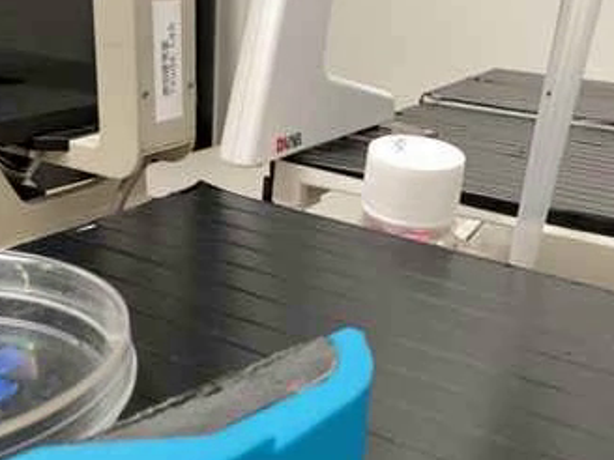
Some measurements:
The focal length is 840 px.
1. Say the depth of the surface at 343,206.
It's about 43.7 centimeters away.
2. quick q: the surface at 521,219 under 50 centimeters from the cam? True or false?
true
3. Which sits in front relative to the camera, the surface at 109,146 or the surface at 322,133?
The closer one is the surface at 109,146.
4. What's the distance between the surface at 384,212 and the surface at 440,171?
That's roughly 2.8 centimeters.
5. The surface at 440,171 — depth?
Somewhere near 33.2 centimeters.
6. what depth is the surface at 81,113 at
Its depth is about 42.4 centimeters.
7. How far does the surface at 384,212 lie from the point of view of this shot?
Around 34.0 centimeters.
